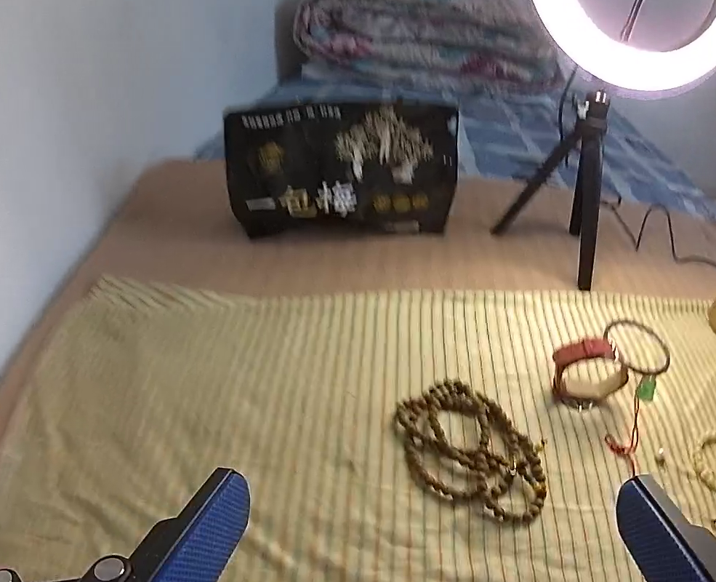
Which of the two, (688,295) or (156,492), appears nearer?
(156,492)

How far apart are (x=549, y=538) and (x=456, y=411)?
11.3 centimetres

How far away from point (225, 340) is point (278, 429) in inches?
3.86

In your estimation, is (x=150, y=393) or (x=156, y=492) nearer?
(x=156, y=492)

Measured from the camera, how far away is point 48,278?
40.4 centimetres

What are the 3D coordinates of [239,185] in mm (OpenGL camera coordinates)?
(-120, 107, -433)

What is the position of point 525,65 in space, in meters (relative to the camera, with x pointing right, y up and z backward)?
(0.415, 0.618, -1.031)

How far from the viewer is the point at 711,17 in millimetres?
271

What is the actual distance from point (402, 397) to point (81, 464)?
0.801 feet

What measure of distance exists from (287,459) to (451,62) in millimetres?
1090

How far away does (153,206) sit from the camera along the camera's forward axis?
0.526 meters

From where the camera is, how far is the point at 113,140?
1.619 ft

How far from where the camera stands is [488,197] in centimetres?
57.2

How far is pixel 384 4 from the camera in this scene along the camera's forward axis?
960 mm

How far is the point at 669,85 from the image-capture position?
32.5cm

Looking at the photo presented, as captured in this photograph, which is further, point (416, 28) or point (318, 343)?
point (416, 28)

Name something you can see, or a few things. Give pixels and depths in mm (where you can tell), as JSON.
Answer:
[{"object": "black bag", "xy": [343, 177], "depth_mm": 438}, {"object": "thin dark ring", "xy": [638, 347]}, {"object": "small green pendant", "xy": [646, 391], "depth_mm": 313}, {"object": "red cord", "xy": [634, 441]}, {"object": "striped cloth", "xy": [207, 399], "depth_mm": 309}, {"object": "red watch strap", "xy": [585, 372]}]

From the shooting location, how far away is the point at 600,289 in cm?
42.9
